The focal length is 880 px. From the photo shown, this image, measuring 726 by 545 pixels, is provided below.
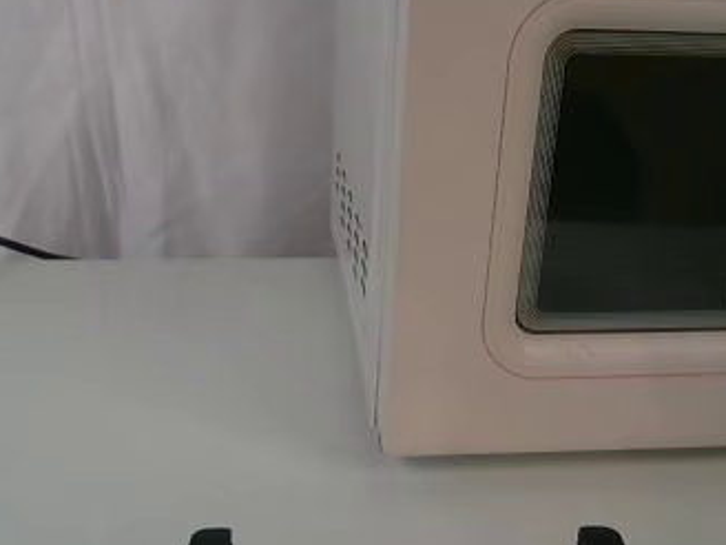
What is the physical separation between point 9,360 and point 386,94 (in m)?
0.276

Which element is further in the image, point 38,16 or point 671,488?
point 38,16

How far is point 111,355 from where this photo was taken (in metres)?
0.488

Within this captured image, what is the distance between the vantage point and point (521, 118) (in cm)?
33.0

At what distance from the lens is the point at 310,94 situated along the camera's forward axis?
65.4 centimetres

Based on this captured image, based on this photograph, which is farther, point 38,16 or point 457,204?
point 38,16

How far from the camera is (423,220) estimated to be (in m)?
0.341

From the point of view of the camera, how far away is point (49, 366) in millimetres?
472

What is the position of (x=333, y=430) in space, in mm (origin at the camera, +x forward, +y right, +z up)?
(423, -14, -76)

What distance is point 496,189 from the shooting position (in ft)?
1.117

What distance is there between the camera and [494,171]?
0.337 m

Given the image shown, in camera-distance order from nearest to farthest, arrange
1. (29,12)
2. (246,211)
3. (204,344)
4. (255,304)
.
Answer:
(204,344)
(255,304)
(29,12)
(246,211)

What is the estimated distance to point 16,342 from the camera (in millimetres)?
498

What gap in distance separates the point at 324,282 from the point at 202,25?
0.209 meters

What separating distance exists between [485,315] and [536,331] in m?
0.027

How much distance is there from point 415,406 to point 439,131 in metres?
0.120

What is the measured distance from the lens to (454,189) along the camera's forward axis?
338 mm

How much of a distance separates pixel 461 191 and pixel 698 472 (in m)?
0.177

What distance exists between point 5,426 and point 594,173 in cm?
29.3

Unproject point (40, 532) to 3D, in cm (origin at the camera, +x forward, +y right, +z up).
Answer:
(34.6, -12.7, -10.3)

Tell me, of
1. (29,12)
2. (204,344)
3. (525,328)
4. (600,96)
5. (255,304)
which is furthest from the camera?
(29,12)

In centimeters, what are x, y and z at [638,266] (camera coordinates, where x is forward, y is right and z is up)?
(36.8, 11.5, 0.2)
